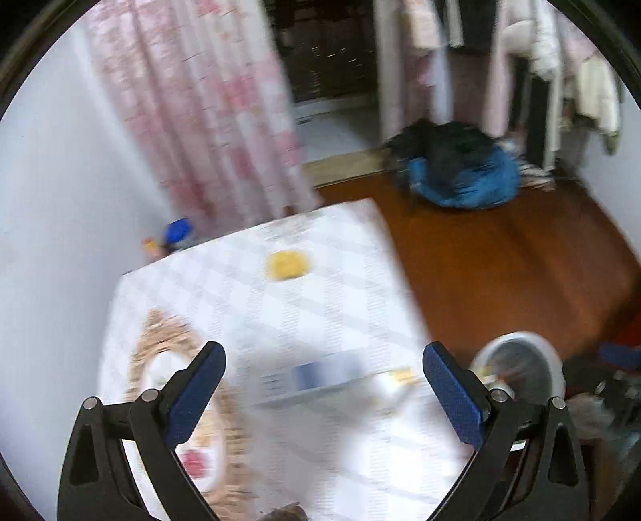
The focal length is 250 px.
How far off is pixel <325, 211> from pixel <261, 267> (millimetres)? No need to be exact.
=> The 3D distance between pixel <261, 267> and pixel <325, 211> comes to 153 mm.
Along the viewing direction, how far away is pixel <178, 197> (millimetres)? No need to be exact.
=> The z-distance from the camera to pixel <178, 197> is 820 mm.
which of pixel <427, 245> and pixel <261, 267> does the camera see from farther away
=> Comparing pixel <261, 267> and pixel <427, 245>, the more distant object is pixel <427, 245>.
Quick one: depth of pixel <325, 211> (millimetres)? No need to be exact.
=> The distance between the lens and pixel <325, 211> is 431 mm.
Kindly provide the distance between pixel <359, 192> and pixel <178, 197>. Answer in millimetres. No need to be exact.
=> Straight-line distance, pixel <359, 192> to pixel <178, 197>: 814 mm.
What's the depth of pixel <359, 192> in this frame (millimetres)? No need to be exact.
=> The picture puts pixel <359, 192> at a depth of 1132 mm.
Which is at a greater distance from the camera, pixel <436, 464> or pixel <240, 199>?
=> Checking pixel <436, 464> against pixel <240, 199>, the farther from the camera turns out to be pixel <240, 199>.
